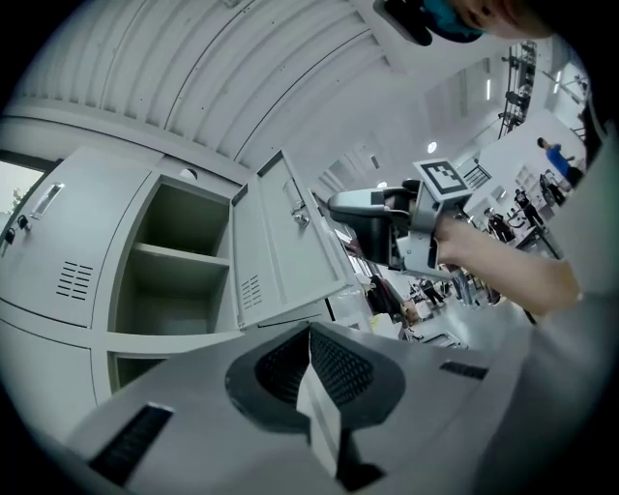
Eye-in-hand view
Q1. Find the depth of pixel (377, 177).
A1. It's roughly 184.3 inches from the lens.

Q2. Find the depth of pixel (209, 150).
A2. It's roughly 41.8 inches from the lens.

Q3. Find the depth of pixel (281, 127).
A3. It's roughly 44.4 inches from the lens.

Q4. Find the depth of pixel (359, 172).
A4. It's roughly 173.5 inches from the lens.

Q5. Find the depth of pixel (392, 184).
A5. It's roughly 196.4 inches from the lens.

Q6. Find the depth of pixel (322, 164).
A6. It's roughly 51.3 inches from the lens.

